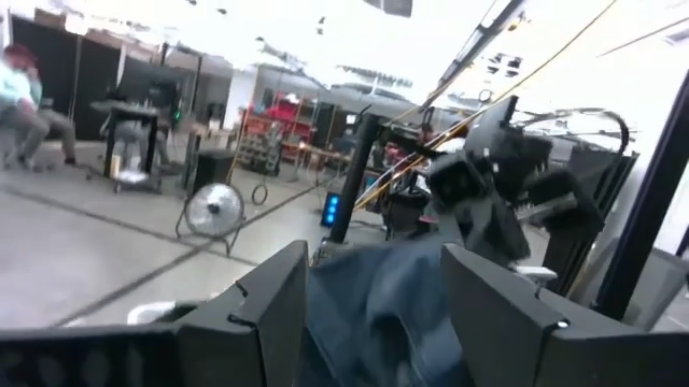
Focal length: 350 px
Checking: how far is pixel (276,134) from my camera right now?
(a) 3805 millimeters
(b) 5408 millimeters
(b)
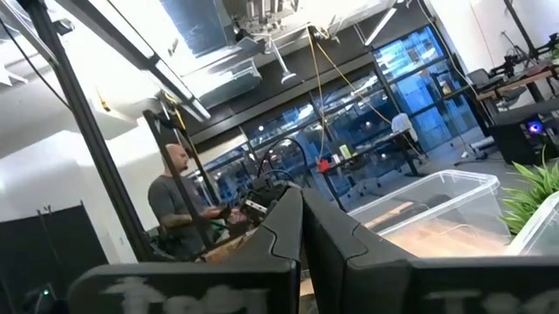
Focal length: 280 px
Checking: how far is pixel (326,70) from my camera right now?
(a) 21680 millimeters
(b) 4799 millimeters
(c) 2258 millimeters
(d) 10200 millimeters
(b)
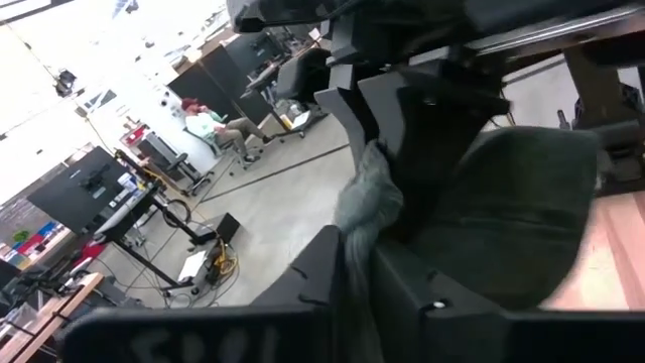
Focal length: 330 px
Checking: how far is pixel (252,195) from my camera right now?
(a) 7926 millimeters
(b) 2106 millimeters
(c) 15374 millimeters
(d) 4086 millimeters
(d)
